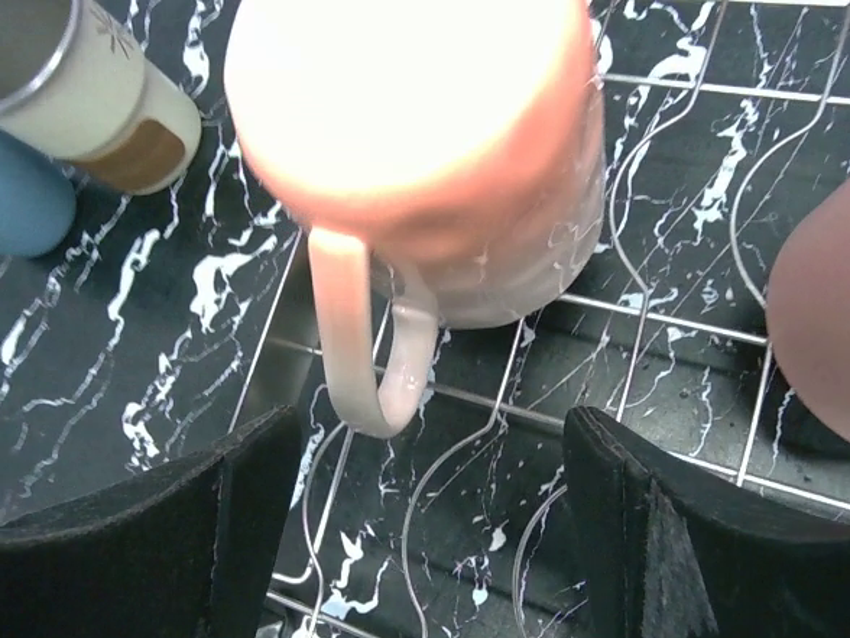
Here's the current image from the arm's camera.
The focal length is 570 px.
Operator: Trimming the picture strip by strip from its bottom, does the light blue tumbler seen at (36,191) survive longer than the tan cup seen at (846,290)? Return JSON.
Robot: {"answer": "yes"}
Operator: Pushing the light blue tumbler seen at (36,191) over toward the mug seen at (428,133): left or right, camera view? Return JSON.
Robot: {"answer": "right"}
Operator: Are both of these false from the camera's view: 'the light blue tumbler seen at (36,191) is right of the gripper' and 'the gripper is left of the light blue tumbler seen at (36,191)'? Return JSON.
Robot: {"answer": "yes"}
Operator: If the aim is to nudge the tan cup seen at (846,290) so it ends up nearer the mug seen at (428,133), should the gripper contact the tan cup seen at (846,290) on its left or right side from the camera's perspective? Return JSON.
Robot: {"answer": "right"}
